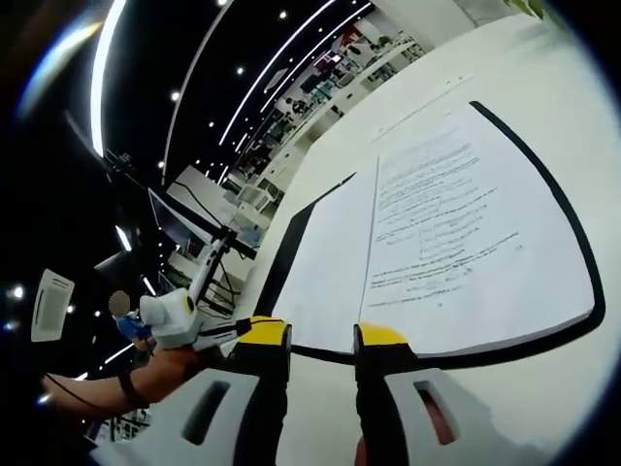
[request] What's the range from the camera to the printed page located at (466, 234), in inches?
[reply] 5.0 in
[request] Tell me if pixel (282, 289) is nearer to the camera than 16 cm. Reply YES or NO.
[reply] NO
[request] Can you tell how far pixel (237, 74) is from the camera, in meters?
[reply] 3.082 m
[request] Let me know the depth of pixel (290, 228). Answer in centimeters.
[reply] 49.4 cm
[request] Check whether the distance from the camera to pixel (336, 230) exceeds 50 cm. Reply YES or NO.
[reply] NO
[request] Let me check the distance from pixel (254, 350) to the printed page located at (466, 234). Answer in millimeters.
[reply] 157 mm
